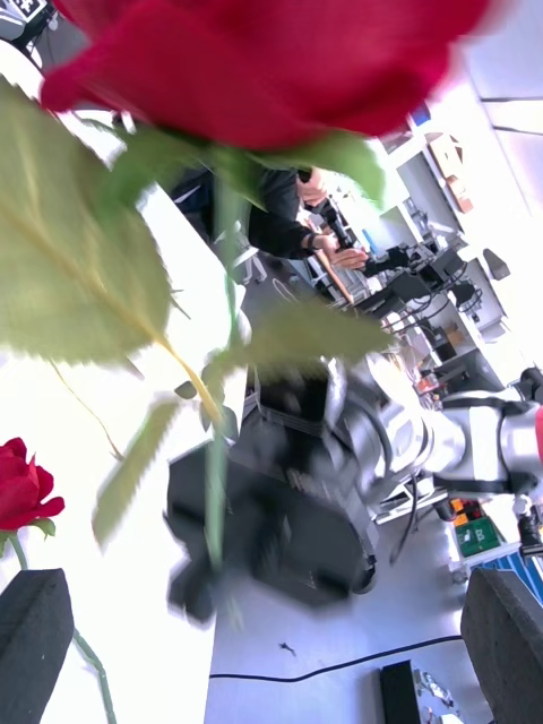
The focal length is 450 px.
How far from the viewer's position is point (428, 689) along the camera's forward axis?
7.834 ft

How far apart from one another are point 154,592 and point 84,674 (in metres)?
0.107

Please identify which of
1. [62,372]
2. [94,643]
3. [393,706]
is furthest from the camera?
[393,706]

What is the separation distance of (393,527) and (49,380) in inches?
139.67

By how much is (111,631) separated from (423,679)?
8.775ft

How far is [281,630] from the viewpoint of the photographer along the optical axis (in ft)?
5.989

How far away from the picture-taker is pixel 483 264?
13.391 ft

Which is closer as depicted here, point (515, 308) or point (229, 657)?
point (229, 657)

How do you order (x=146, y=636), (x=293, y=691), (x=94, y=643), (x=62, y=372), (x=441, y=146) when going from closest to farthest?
1. (x=94, y=643)
2. (x=146, y=636)
3. (x=62, y=372)
4. (x=293, y=691)
5. (x=441, y=146)

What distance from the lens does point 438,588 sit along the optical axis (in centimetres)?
383.5

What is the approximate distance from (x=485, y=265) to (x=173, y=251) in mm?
3991

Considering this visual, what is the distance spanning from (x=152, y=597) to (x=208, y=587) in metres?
0.307

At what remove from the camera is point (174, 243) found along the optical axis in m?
0.791

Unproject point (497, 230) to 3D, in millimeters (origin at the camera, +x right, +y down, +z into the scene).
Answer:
(2078, -1205, 4011)

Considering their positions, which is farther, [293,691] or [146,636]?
[293,691]

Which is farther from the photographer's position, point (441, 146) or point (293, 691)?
point (441, 146)

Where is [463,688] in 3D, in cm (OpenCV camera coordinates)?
(131.0, 220.4, 295.9)

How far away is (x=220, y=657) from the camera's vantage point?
1497mm

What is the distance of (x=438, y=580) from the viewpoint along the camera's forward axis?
3944mm

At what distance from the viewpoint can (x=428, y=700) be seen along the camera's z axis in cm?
232.2

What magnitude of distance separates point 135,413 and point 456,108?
14.001 feet

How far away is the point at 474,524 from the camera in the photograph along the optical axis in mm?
4386

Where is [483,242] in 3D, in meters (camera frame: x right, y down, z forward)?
(1.977, -1.104, 4.062)
